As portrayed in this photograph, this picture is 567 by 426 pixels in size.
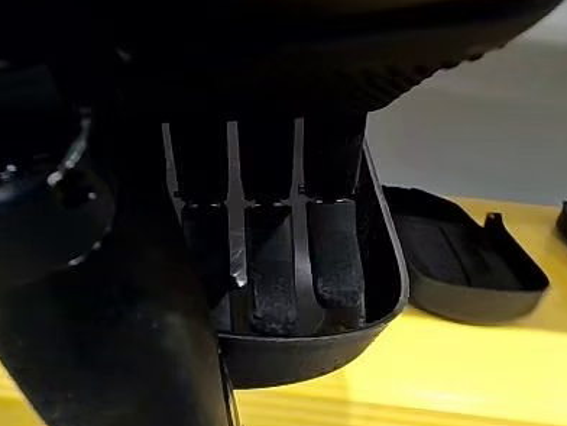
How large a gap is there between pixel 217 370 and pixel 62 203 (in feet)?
0.147

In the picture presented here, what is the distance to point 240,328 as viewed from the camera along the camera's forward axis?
0.319 feet

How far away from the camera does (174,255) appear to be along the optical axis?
67mm

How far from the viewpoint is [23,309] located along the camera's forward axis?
0.054m

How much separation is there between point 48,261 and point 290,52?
4.0 cm

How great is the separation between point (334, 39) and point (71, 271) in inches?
1.71

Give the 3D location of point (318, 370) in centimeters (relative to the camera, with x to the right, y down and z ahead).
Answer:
(0.8, 3.7, 10.1)

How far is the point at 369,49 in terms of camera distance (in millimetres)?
60

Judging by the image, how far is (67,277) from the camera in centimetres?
5.3

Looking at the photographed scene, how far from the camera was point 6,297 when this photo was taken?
0.053m

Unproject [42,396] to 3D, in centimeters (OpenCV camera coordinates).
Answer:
(-3.9, 2.9, 6.3)

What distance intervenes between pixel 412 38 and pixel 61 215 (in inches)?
1.87

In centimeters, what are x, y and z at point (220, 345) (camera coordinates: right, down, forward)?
(-1.3, 2.7, 8.5)

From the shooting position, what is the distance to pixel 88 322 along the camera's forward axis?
0.188 feet

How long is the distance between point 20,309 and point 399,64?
0.060 meters

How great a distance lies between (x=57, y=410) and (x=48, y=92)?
0.162 feet

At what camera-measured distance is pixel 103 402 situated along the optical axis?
0.064 meters

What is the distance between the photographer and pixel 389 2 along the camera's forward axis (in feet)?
0.181
